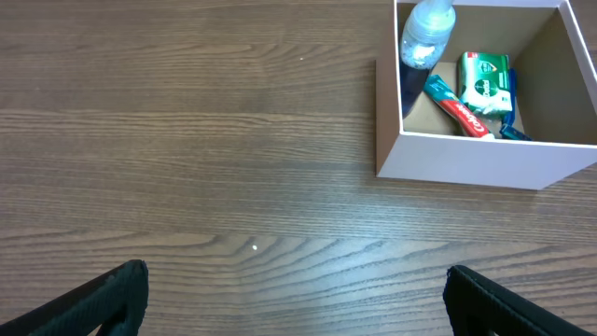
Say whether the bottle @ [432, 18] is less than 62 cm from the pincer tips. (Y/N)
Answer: Y
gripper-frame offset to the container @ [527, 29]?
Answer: right 27.3 cm, then up 6.5 cm, then forward 32.7 cm
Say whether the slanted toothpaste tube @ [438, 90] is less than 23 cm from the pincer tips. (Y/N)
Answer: N
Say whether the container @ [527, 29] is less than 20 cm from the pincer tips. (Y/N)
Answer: N
